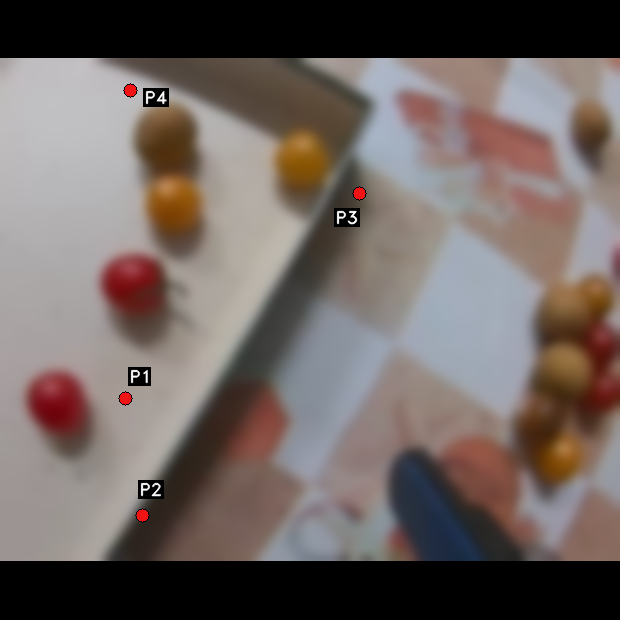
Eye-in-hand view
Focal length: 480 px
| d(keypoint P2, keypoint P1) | 4.7 cm |
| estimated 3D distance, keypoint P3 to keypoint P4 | 11.1 cm |
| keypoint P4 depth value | 18.6 cm |
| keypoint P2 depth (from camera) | 16.2 cm |
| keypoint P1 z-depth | 16.5 cm |
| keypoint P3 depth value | 19.7 cm |
